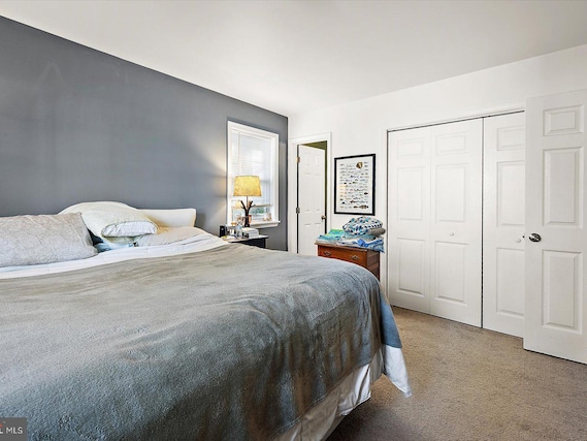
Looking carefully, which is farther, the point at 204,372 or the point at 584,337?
the point at 584,337

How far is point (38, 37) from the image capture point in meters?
2.32

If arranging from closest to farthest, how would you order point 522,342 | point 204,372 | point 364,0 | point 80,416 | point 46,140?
point 80,416, point 204,372, point 364,0, point 46,140, point 522,342

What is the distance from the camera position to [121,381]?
26.5 inches

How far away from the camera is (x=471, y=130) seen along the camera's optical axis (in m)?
3.18

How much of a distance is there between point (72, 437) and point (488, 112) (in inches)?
145

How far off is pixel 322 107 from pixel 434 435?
3.77m

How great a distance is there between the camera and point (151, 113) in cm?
304

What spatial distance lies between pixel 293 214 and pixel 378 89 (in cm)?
203

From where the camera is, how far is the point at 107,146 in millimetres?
2731

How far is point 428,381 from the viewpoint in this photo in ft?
7.03

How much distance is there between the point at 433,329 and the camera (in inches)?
120

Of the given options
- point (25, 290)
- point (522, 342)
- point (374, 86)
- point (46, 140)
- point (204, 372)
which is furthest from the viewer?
point (374, 86)

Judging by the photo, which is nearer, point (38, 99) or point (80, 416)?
point (80, 416)

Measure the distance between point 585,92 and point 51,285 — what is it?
12.2ft

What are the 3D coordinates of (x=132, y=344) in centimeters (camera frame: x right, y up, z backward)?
(-42, -32, -79)

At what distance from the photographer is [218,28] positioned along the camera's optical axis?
231cm

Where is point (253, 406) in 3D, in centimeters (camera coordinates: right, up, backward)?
(-12, -57, -94)

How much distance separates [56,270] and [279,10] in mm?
2131

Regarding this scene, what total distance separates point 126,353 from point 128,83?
2903 mm

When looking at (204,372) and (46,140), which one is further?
(46,140)

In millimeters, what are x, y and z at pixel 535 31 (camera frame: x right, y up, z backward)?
(1845, 1438, -2388)

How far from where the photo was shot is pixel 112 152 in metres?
2.77
